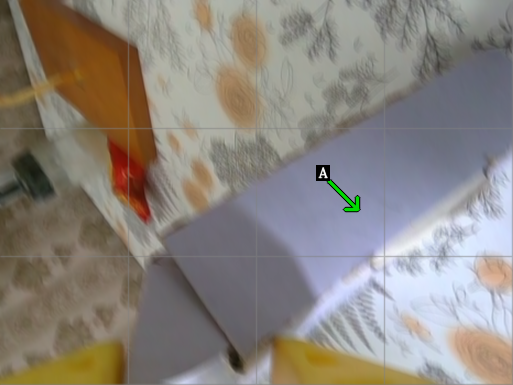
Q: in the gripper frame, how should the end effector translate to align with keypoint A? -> Right by 3.8 centimetres; up by 2.6 centimetres.
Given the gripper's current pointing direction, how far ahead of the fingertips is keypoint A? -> Approx. 2.2 centimetres.
